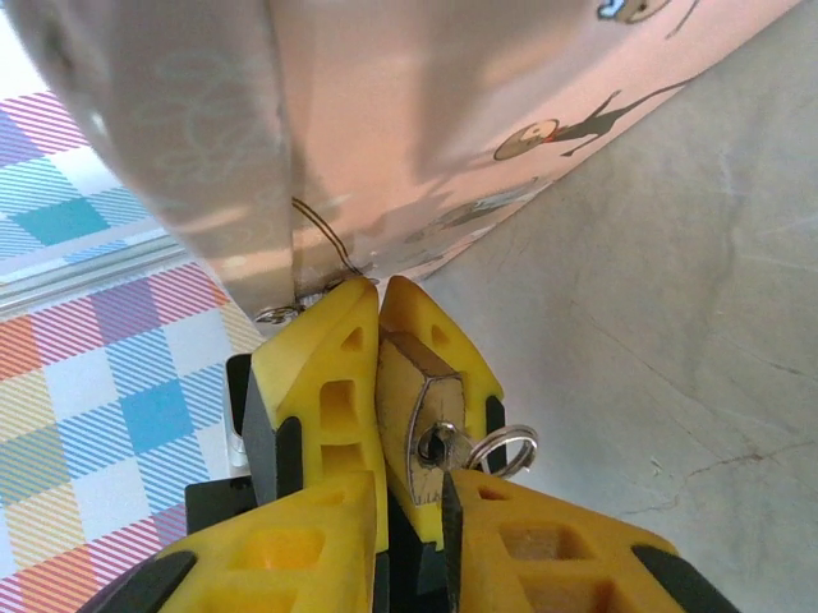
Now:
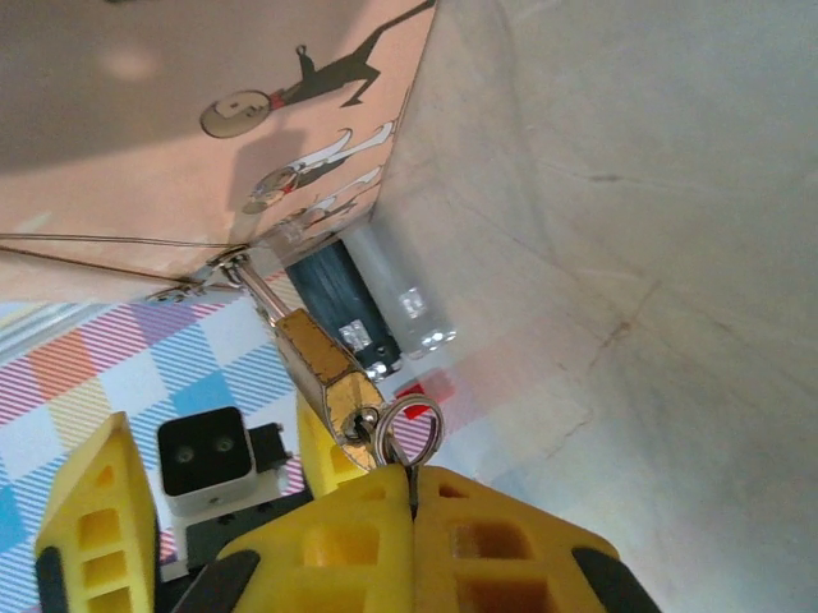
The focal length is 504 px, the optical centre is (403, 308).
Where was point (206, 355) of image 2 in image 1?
[165, 362]
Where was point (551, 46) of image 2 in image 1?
[774, 284]
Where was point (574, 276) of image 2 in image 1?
[712, 410]
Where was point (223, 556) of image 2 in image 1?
on the gripper
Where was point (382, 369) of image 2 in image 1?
hidden
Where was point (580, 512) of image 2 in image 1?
hidden
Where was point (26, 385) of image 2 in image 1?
out of view
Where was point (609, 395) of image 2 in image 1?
[706, 495]
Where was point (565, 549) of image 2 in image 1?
on the gripper
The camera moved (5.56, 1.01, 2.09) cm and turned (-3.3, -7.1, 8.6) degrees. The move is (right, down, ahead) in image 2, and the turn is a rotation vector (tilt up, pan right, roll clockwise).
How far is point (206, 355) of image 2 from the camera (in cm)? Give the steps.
In image 1: (165, 362)
Lens distortion: small
Without the rotation = (165, 362) rotated by (3.3, 7.1, -8.6) degrees = (246, 360)
Shift in x = 246 - 206 = 40 px
Pixels from centre = 246 - 403 = -157 px
Depth = (focal length * move right - pixels from centre * move ahead) / shift = (504 * 5.56 - (-157) * 2.09) / 40 = (2802.24 - (-328.13)) / 40 = 3130.37 / 40 = 78.3 cm
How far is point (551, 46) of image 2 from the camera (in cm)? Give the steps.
In image 1: (774, 284)
Lens distortion: small
Without the rotation = (774, 284) rotated by (3.3, 7.1, -8.6) degrees = (873, 184)
Shift in x = 873 - 551 = 322 px
Pixels from centre = 873 - 403 = 470 px
Depth = (focal length * move right - pixels from centre * move ahead) / shift = (504 * 5.56 - 470 * 2.09) / 322 = (2802.24 - 982.3) / 322 = 1819.94 / 322 = 5.7 cm
